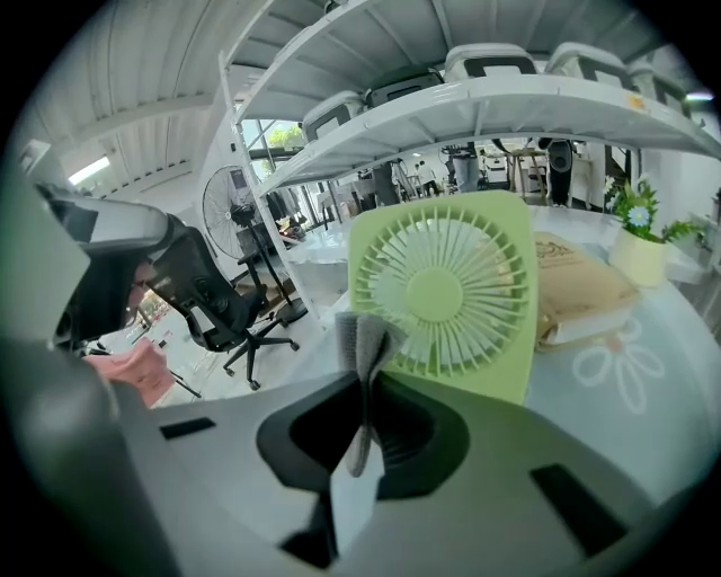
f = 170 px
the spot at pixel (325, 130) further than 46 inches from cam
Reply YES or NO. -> NO
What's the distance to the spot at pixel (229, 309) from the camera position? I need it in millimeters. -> About 823 millimeters
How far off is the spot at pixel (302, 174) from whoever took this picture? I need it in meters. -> About 0.729 meters
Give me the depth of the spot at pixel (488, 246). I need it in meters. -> About 0.090 meters
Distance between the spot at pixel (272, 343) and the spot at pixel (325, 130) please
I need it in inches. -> About 54.2 inches
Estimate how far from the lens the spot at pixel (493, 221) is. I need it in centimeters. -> About 8.7 centimeters
